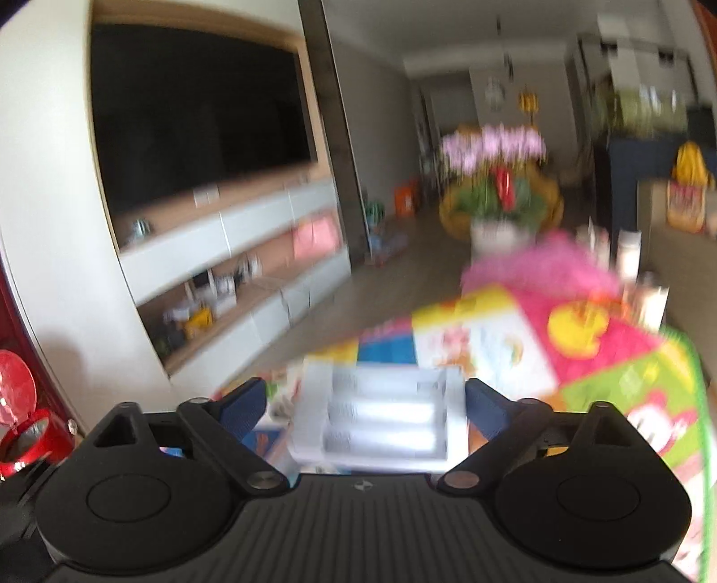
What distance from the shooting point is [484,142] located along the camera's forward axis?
3.204 ft

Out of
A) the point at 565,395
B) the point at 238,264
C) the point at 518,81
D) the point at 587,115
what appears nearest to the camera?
the point at 565,395

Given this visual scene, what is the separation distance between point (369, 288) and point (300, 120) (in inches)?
49.23

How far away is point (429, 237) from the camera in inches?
120.15

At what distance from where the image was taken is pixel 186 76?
118.3cm

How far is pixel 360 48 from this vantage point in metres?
3.210

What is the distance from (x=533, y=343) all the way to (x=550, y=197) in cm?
139.8

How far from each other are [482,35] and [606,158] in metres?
3.473

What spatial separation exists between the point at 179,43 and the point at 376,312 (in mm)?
1829

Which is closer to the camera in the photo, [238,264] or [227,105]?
[227,105]

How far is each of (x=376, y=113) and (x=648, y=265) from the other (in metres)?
3.433

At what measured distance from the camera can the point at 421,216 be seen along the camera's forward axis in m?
3.951

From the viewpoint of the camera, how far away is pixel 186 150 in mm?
1288

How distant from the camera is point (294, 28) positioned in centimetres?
176.3

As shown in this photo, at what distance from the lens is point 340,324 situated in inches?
71.30

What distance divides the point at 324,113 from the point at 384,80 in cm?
232.9

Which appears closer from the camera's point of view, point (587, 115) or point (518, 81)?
point (587, 115)

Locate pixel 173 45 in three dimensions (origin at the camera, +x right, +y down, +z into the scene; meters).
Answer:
(-0.923, -1.245, 1.054)

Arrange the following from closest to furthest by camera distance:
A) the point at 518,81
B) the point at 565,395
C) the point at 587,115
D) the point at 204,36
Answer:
the point at 565,395 → the point at 204,36 → the point at 587,115 → the point at 518,81

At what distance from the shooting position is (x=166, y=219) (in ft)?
4.247

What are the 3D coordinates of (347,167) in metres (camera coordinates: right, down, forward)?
(-0.127, -1.065, 2.511)

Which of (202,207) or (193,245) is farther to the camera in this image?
(202,207)

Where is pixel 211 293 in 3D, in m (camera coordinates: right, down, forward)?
(-0.813, -0.045, 1.658)
